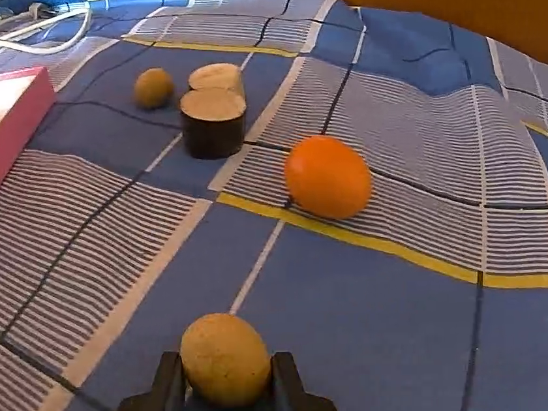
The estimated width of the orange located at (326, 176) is 4.0 centimetres.
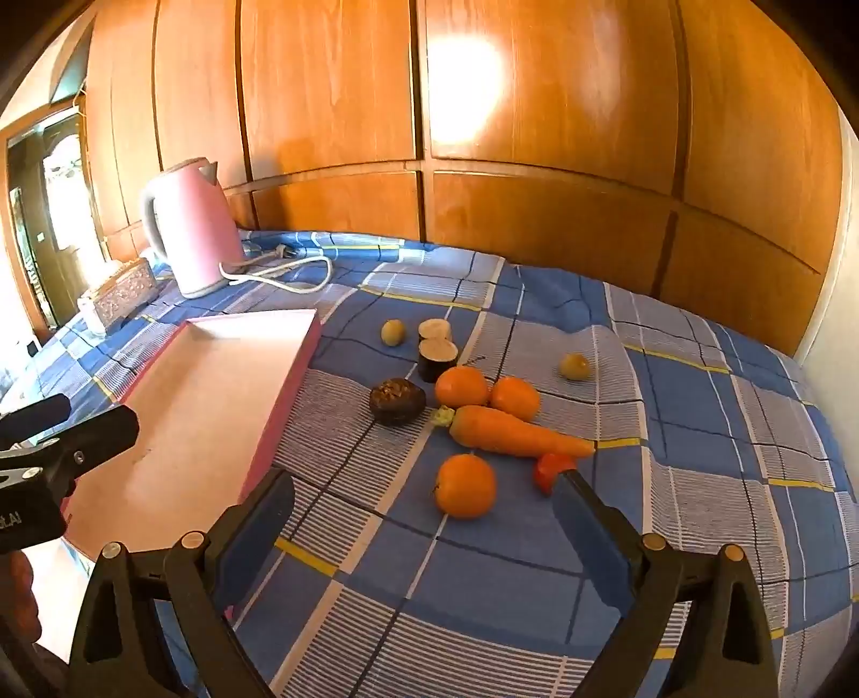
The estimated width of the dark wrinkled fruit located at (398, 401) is 4.3 centimetres.
